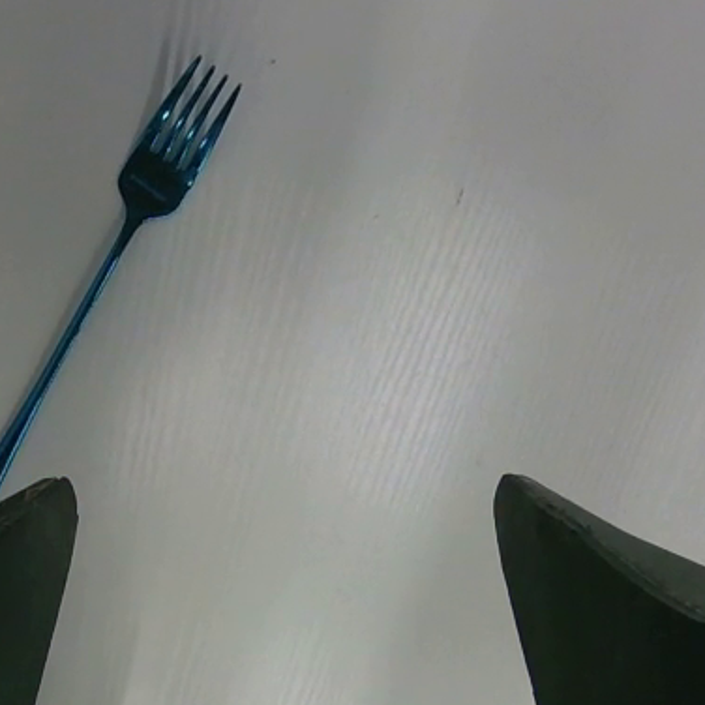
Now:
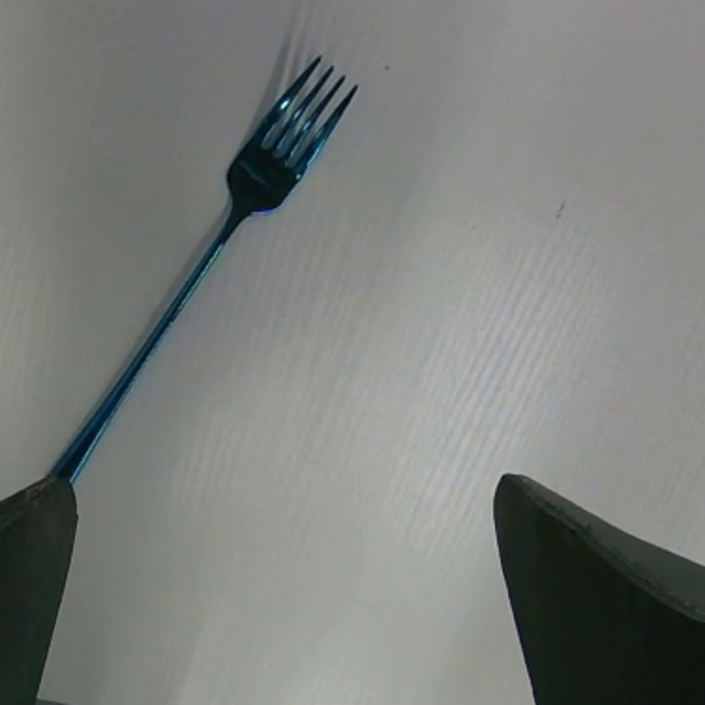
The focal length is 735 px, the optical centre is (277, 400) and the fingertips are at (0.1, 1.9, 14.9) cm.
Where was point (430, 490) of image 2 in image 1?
[354, 479]
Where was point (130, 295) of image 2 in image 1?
[30, 309]
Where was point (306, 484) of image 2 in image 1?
[231, 483]
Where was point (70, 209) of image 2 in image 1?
out of view
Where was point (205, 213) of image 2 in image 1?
[100, 221]
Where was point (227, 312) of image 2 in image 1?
[133, 319]
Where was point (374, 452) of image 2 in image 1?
[295, 447]
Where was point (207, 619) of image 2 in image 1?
[144, 624]
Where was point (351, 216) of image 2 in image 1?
[249, 215]
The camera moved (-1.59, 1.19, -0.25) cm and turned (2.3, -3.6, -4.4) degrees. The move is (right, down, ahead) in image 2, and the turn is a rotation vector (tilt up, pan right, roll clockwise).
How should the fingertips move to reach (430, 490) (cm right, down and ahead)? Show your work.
Match in image 1: (354, 479)
Lens distortion: small
With the camera's turn undone = (354, 479) rotated by (-2.3, 3.6, 4.4) degrees = (394, 517)
Shift in x = 394 − 430 = -36 px
Pixels from centre = 394 − 277 = 117 px
Depth = (focal length × move right − pixels from centre × move ahead) / shift = (735 × (-1.59) − 117 × (-0.25)) / (-36) = (-1168.65 − (-29.25)) / (-36) = -1139.4 / (-36) = 31.7 cm
Right of the camera = (x − centre x) × depth / focal length = (430 − 277) × 31.7 / 735 = 6.6 cm
Down from the camera = (y − centre y) × depth / focal length = (490 − 400) × 31.7 / 735 = 3.9 cm
From the fingertips = (right, down, depth) − fingertips = (6.6, 3.9, 31.7) − (0.1, 1.9, 14.9) = (6.5, 2.0, 16.8) cm
Between the fingers? no
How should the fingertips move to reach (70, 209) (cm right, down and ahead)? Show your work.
Match in image 1: out of view, so can't triangulate
Estimated depth ≈ 26.7 cm
Right of the camera = (x − centre x) × depth / focal length = (70 − 277) × 26.7 / 735 = -7.5 cm
Down from the camera = (y − centre y) × depth / focal length = (209 − 400) × 26.7 / 735 = -6.9 cm
From the fingertips = (right, down, depth) − fingertips = (-7.5, -6.9, 26.7) − (0.1, 1.9, 14.9) = (-7.6, -8.8, 11.8) cm
Between the fingers? no
